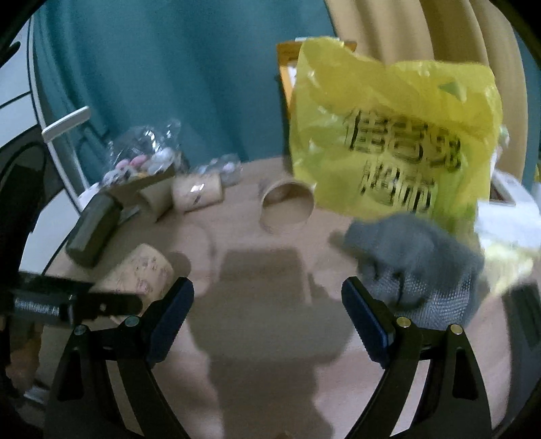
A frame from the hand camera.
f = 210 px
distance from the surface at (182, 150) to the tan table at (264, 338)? 19.0 inches.
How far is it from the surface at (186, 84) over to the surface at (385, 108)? 17.2 inches.
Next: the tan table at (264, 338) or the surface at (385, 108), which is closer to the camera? The tan table at (264, 338).
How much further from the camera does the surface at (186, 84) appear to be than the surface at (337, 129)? 5.5 inches.
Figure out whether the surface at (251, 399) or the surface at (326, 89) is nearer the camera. The surface at (251, 399).
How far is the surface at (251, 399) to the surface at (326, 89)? 13.7 inches.
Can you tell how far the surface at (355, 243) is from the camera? 7.1 inches.
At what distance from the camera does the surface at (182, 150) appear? 19.1 inches.
